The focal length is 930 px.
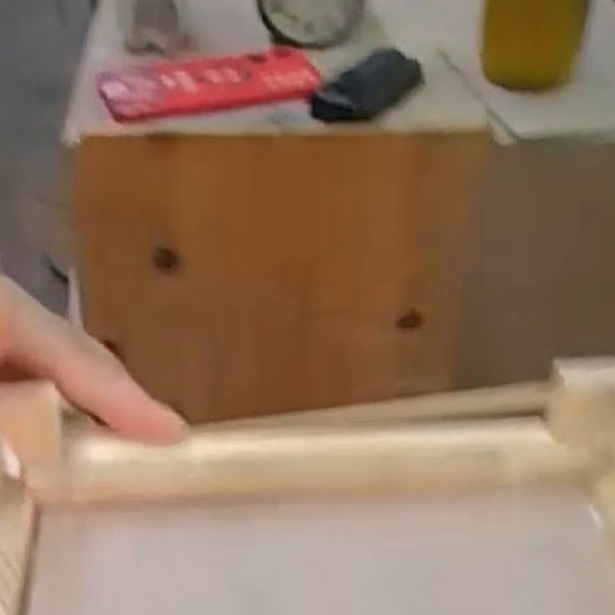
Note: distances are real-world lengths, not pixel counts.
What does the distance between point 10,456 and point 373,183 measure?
36.9cm

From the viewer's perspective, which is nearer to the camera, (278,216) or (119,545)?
(119,545)

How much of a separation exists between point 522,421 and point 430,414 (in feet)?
0.099

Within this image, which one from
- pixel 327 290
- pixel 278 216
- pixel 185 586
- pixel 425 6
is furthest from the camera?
pixel 425 6

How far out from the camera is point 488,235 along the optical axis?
2.229 ft

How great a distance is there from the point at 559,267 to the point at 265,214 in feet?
0.792

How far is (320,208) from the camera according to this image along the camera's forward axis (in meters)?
0.617

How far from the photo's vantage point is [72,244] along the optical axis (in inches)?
27.25

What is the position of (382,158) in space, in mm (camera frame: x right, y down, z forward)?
(47, -95, 593)

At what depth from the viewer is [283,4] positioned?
779mm

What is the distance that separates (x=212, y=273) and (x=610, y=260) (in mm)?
306

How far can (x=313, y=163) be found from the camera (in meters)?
0.586

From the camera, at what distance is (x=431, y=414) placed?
306mm

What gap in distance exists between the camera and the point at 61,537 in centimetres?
28.3

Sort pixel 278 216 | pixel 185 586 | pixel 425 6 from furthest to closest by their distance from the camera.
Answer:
pixel 425 6, pixel 278 216, pixel 185 586

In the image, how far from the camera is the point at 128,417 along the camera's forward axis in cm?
29.3

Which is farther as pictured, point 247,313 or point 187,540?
point 247,313

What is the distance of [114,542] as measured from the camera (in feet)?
0.939

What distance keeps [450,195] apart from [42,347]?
384 millimetres

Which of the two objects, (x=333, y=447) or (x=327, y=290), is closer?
(x=333, y=447)

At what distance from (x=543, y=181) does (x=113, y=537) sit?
459 millimetres

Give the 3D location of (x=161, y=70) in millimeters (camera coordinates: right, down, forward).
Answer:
(-108, -177, 689)

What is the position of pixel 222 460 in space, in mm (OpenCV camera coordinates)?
(-27, 48, 294)
